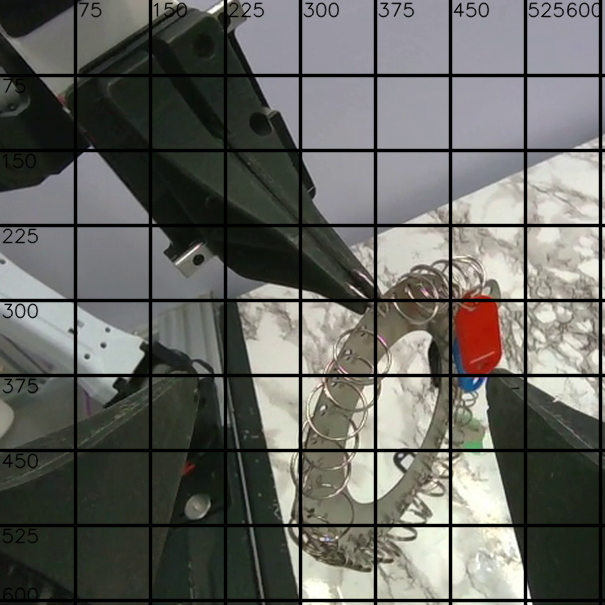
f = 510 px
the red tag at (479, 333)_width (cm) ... 1.7
